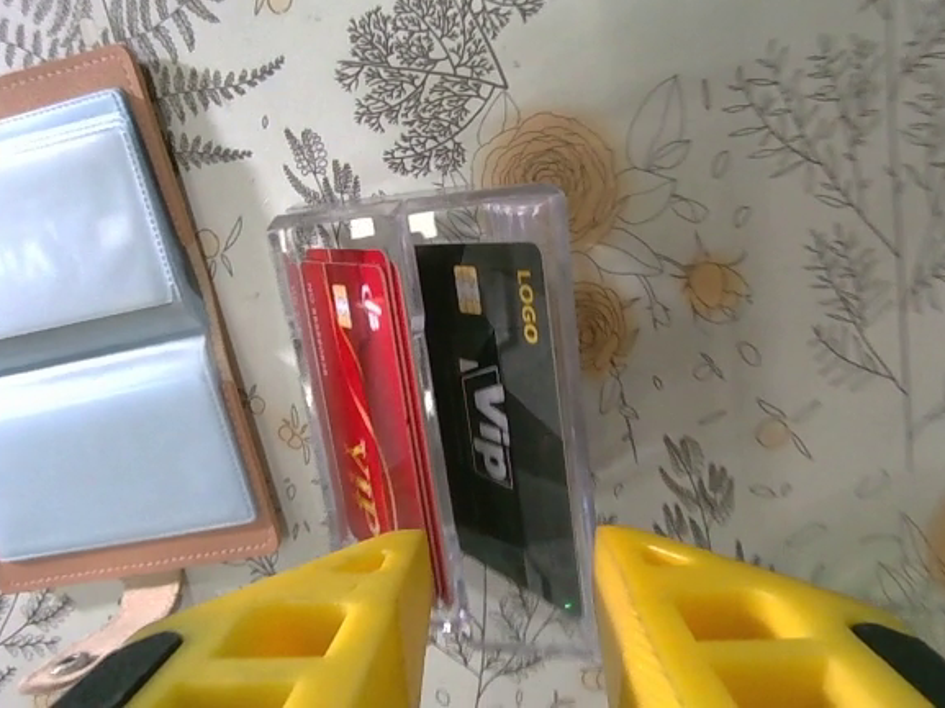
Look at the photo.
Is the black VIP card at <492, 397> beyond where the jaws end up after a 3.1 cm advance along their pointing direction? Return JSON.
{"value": true}
